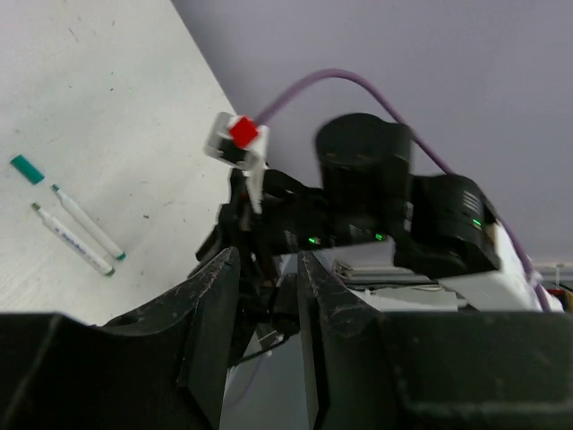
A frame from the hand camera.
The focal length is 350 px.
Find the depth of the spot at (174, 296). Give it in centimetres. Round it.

9 centimetres

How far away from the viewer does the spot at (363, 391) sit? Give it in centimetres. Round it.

4 centimetres

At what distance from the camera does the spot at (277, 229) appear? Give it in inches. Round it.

12 inches

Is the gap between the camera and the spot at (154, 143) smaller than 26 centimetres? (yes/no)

No

